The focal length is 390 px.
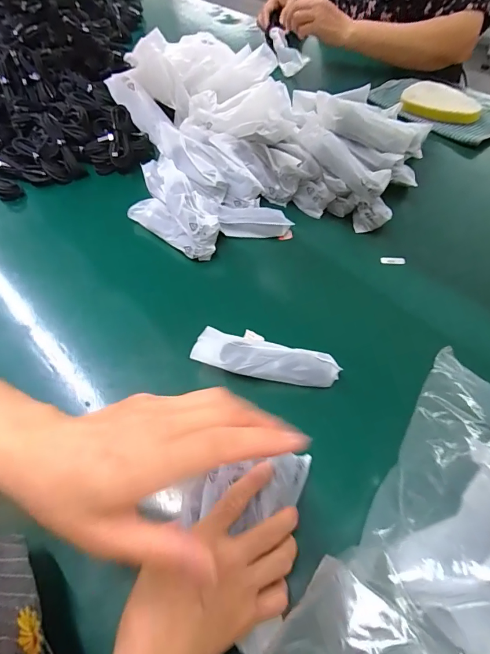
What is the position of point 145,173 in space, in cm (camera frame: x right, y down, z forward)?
(-16.0, -24.6, 61.7)

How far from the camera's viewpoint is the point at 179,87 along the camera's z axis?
71.0cm

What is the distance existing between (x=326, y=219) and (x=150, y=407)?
1.464 ft

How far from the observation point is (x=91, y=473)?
0.19 metres

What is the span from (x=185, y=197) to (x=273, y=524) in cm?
42.6

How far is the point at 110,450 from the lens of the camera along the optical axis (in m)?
0.19

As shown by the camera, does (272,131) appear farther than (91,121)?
No

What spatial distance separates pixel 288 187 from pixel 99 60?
514 mm

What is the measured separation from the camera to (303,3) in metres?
0.76

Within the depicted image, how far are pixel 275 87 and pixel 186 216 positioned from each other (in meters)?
0.28

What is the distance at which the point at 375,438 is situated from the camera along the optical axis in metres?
0.45

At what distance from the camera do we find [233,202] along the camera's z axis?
22.62 inches

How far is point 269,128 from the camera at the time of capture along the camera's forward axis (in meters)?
0.56

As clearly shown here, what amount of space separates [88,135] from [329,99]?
409mm

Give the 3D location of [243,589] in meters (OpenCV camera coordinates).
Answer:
(-0.001, 0.181, 0.266)

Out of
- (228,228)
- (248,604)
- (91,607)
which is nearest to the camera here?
(248,604)

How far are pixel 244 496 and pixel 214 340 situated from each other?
0.17 meters

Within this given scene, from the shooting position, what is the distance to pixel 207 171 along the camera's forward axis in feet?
1.82

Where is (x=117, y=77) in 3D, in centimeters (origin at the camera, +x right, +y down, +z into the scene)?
(-23.7, -46.2, 71.5)

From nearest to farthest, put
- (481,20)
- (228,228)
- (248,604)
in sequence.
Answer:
(248,604) → (228,228) → (481,20)

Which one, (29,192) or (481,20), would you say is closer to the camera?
(29,192)

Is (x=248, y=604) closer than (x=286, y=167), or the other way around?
(x=248, y=604)

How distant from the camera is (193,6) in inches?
43.37
